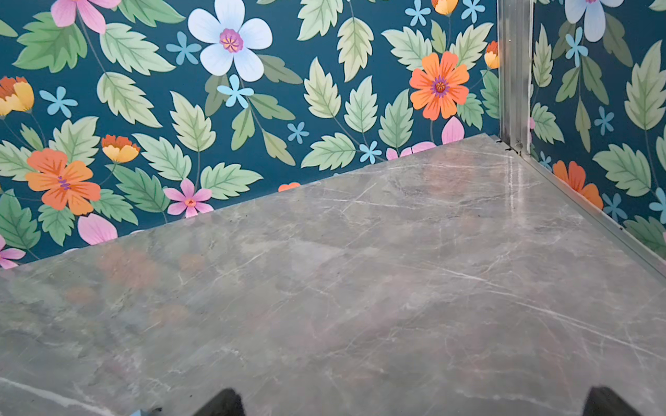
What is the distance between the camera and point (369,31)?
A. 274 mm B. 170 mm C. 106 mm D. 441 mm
D
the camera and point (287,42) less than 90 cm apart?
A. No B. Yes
B
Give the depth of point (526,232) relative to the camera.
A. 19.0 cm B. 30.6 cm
B
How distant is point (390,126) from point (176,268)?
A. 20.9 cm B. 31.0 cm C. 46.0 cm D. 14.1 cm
B
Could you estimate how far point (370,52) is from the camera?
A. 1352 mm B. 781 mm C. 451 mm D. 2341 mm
C
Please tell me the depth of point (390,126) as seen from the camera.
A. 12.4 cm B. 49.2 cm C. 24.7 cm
B
